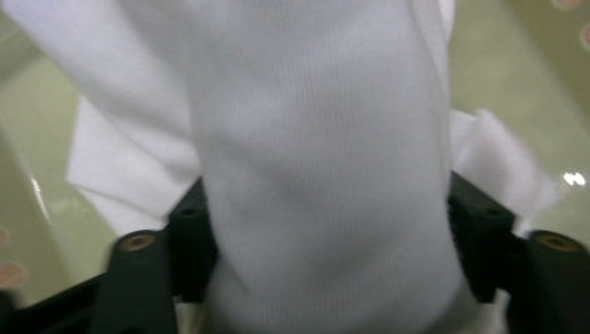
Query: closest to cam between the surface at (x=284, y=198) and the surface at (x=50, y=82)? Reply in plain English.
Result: The surface at (x=284, y=198) is closer.
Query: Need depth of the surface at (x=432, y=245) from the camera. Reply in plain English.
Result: Roughly 6.7 centimeters from the viewpoint.
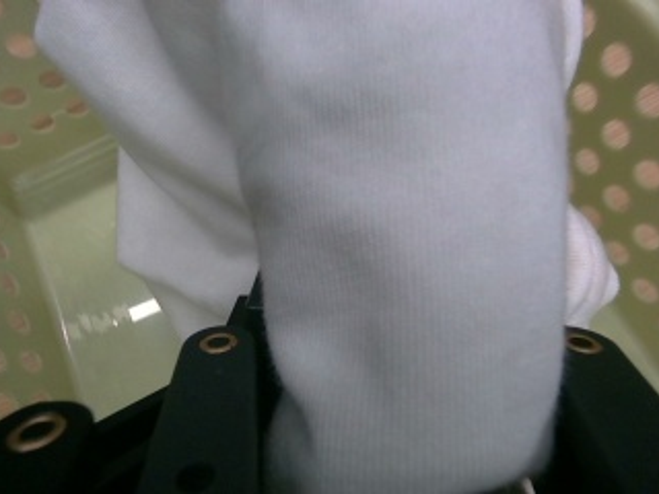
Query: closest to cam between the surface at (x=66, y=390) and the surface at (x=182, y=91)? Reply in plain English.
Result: The surface at (x=182, y=91) is closer.
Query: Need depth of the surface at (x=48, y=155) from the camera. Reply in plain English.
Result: Roughly 18.8 centimeters from the viewpoint.
